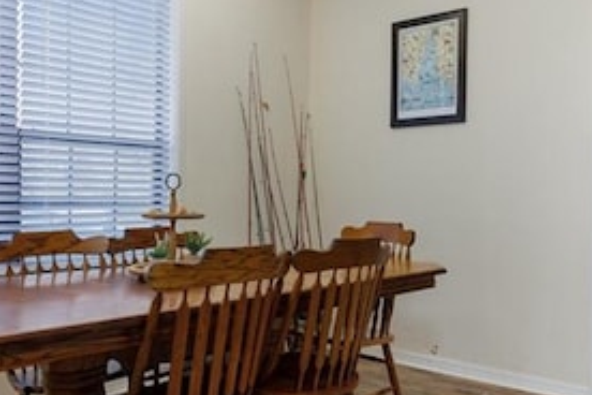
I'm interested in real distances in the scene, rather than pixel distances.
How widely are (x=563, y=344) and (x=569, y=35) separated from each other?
1725 mm

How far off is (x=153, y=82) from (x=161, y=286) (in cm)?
233

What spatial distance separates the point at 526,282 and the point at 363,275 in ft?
5.54

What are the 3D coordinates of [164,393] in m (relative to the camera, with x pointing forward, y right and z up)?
(1.99, -0.42, -0.64)

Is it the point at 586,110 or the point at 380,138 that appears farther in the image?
the point at 380,138

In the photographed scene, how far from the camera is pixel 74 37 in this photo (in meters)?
3.30

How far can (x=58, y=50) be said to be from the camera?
3.25 m

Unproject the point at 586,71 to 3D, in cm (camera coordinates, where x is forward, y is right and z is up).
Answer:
(311, 160, 69)

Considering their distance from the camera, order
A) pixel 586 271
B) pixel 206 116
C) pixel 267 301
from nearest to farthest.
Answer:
pixel 267 301 < pixel 586 271 < pixel 206 116

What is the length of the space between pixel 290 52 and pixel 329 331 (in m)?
2.78

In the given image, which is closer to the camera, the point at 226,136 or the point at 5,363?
the point at 5,363

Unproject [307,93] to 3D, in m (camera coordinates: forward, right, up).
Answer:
(4.50, 0.11, 0.78)

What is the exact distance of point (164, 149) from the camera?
3.68m

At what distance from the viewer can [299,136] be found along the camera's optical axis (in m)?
4.41

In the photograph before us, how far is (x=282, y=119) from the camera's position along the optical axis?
14.1 feet

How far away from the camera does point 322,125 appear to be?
4458mm

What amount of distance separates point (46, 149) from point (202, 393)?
75.3 inches

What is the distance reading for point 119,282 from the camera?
229cm

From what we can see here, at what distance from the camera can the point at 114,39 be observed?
3464 millimetres

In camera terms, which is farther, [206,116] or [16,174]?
[206,116]

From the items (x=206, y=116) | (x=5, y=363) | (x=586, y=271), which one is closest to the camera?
(x=5, y=363)

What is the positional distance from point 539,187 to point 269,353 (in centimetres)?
198

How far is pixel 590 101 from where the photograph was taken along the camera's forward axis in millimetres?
3087
